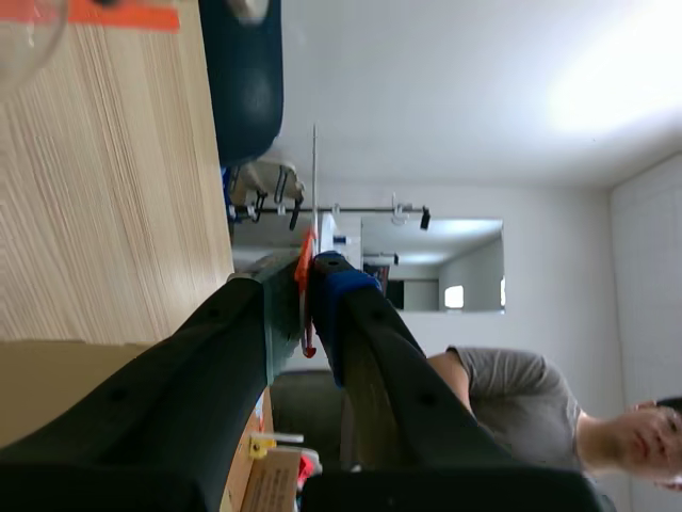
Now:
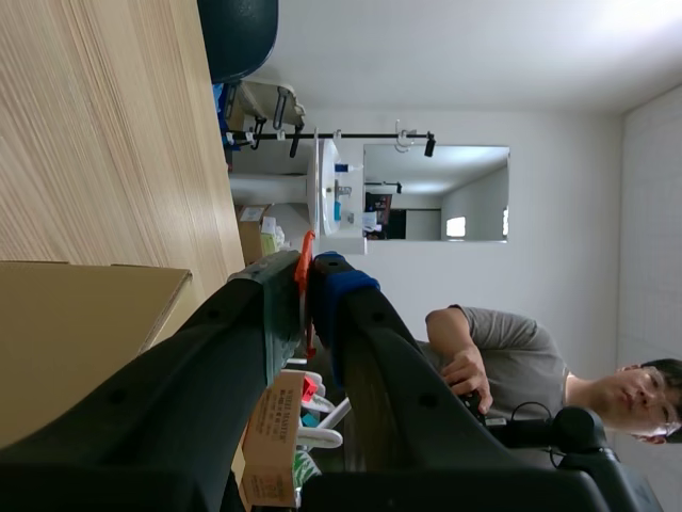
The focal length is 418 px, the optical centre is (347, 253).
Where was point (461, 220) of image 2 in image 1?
[459, 289]
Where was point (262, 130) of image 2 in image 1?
[263, 204]
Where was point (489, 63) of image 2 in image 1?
[478, 143]
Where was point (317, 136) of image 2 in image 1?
[316, 210]
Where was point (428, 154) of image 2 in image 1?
[424, 226]
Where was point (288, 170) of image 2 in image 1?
[287, 242]
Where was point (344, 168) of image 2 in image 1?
[342, 240]
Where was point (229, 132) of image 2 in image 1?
[232, 206]
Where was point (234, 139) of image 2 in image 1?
[236, 212]
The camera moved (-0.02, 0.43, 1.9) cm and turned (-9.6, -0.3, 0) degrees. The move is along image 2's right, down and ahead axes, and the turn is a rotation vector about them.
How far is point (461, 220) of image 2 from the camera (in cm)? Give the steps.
Match in image 1: (459, 289)
Lens distortion: small
With the camera's turn undone = (459, 289) rotated by (9.6, 0.3, 0) degrees = (461, 219)
Disparity in y = 219 - 220 = -1 px, too small to triangulate
Depth: about 294.7 cm
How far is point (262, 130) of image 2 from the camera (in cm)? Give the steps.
Match in image 1: (263, 204)
Lens distortion: small
With the camera's turn undone = (263, 204) rotated by (9.6, 0.3, 0) degrees = (262, 131)
Disparity in y = 131 - 130 = 1 px, too small to triangulate
Depth: about 236.8 cm
